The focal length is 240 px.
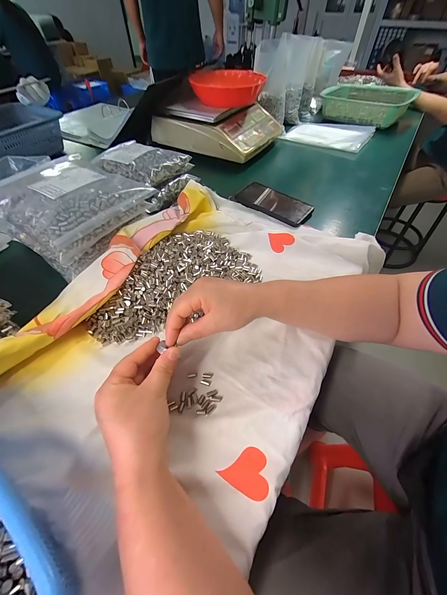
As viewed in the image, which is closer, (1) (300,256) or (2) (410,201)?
(1) (300,256)

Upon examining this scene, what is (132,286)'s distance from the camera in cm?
37.4

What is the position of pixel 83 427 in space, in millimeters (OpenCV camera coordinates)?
(-149, 138, 257)

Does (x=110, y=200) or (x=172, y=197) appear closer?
(x=110, y=200)

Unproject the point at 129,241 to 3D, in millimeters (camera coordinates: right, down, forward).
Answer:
(-157, -94, 406)

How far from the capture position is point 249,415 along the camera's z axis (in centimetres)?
26.8

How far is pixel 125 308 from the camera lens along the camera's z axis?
0.353 meters

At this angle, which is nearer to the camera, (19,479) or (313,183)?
(19,479)

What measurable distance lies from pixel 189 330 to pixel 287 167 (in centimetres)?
64.3

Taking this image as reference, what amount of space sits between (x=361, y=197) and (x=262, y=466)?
586 millimetres

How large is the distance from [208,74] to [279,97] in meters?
0.228

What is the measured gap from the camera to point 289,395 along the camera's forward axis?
282 millimetres

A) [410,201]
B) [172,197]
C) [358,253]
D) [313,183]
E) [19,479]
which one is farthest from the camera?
[410,201]

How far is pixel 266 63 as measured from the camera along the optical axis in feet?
2.432

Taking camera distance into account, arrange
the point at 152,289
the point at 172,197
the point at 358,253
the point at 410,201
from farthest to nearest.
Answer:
the point at 410,201
the point at 172,197
the point at 358,253
the point at 152,289

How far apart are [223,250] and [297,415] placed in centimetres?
28.7

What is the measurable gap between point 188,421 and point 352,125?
1.022 metres

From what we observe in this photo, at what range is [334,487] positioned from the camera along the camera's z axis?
2.504 ft

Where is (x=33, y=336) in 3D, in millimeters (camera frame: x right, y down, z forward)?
(-219, 45, 280)

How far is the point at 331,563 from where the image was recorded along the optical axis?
0.988 feet

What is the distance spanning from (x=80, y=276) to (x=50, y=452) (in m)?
0.226

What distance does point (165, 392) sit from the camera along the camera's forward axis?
234mm

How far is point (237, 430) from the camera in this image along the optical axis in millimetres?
261
